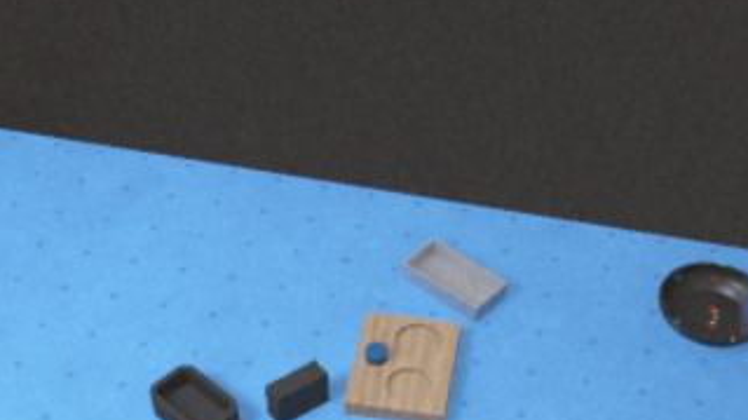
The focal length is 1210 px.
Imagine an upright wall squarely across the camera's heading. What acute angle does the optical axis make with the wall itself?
48°

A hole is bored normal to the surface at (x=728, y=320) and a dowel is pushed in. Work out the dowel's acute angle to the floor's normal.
0°

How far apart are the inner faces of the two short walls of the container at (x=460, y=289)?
3 inches

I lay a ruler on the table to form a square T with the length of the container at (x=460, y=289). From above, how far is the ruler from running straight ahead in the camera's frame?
42°

